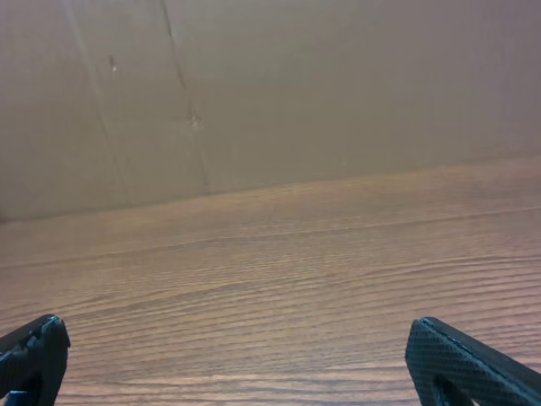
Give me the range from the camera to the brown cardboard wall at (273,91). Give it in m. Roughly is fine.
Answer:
0.56 m
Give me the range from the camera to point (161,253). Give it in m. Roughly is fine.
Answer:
0.49 m
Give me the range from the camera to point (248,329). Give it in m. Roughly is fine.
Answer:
0.35 m
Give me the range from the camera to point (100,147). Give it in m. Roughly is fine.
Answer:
0.60 m
